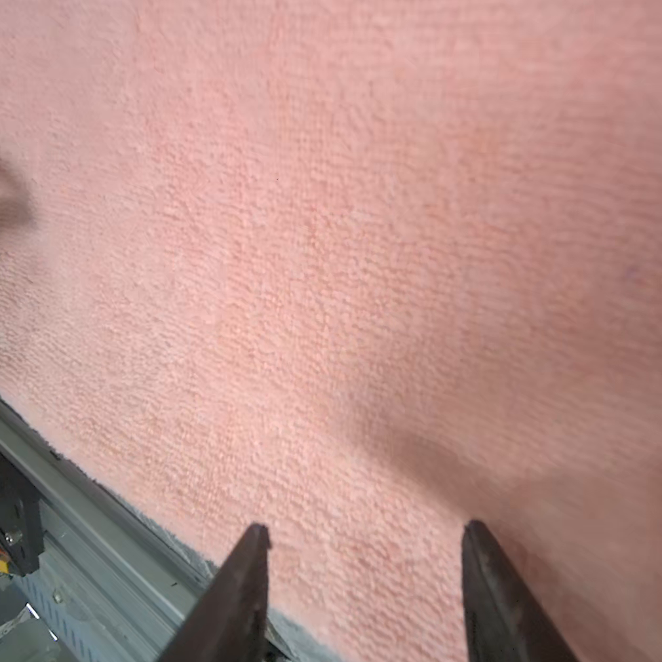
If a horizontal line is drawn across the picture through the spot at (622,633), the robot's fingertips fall above it.
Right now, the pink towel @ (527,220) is 2.9 in from the gripper tips.
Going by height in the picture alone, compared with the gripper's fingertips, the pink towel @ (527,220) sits higher.
